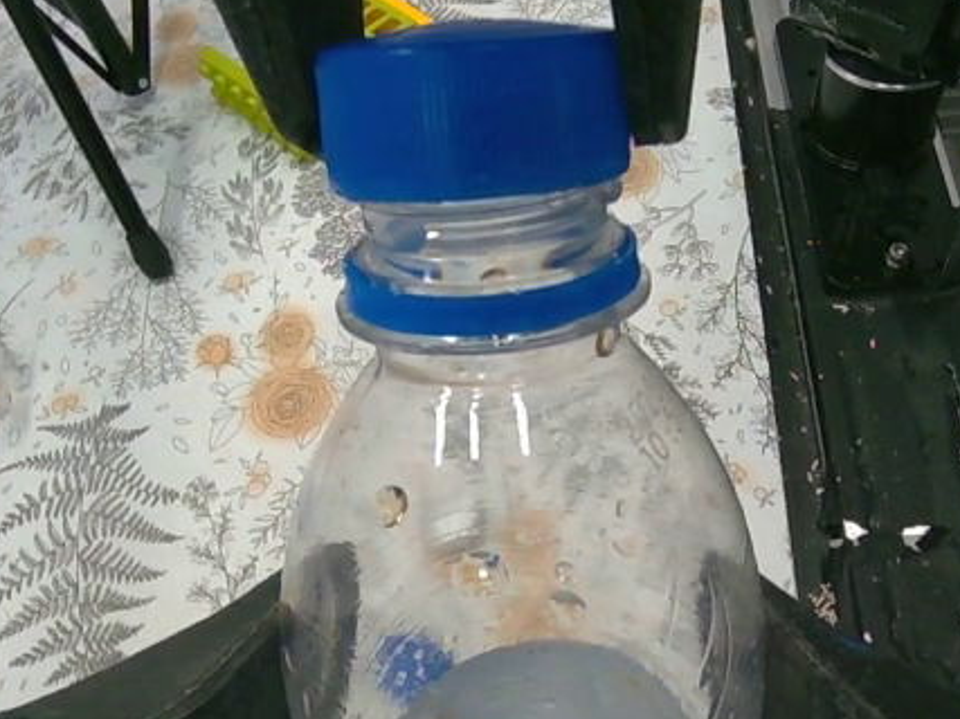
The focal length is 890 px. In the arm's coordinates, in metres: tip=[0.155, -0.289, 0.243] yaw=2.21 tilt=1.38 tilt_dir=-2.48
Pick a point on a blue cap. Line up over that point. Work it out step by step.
Blue cap: pixel (453, 108)
Where the gripper would land: (529, 570)
Offset right in the image ≈ 0.004 m
Offset up in the image ≈ 0.003 m
Image right, in the arm's axes = (cos(yaw), sin(yaw)) = (cos(2.21), sin(2.21)) = (-0.597, 0.803)
Image up, in the arm's axes = (-sin(yaw), cos(yaw)) = (-0.803, -0.597)
Move = offset right · image right + offset up · image up = 0.004 · (-0.597, 0.803) + 0.003 · (-0.803, -0.597) = (-0.005, 0.001) m
Target = tip + move = (0.155, -0.289) + (-0.005, 0.001) = (0.150, -0.288) m
Distance to move = √((-0.005)² + 0.001²) = 0.005 m
Lined up before the move (within 0.02 m)? 0.005 < 0.02, so yes
